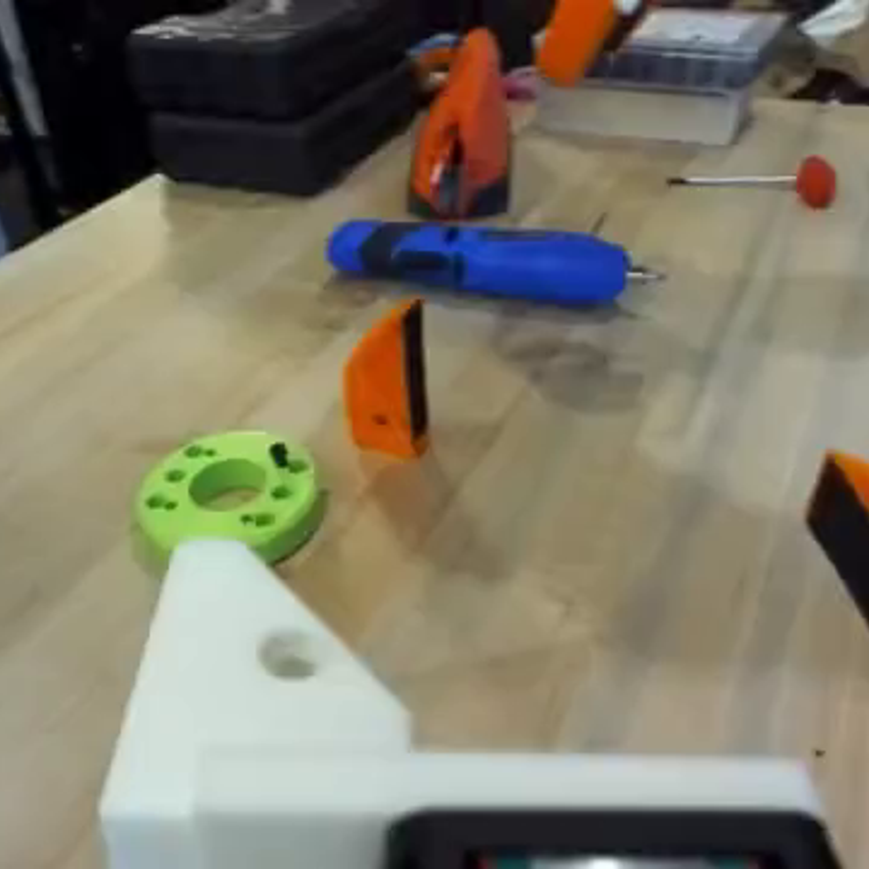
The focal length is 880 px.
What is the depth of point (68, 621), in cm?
38.7
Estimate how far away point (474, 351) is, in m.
0.54
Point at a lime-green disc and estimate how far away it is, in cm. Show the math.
Pixel: (230, 486)
Edge pixels: (138, 499), (321, 495)
Size in the image = √((321 − 138)² + (499 − 495)²) = 183 px
True size ≈ 8.8 cm
Distance = focal length × true size ÷ size in the image = 880 × 8.8 ÷ 183 = 42.3 cm
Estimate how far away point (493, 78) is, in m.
0.69
